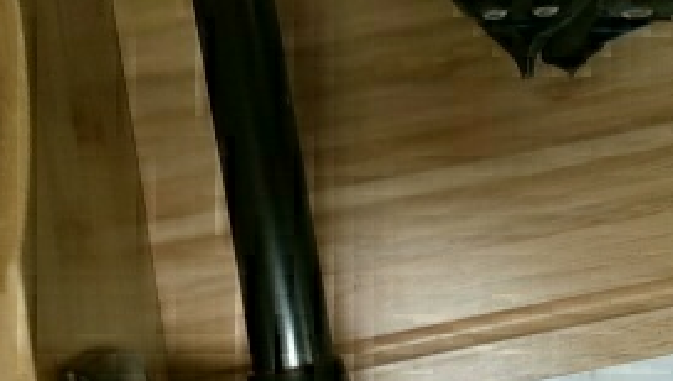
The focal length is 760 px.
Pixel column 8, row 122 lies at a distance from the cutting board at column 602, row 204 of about 18 cm.
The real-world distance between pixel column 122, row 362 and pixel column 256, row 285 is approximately 4 cm.
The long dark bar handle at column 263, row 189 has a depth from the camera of 21 cm.
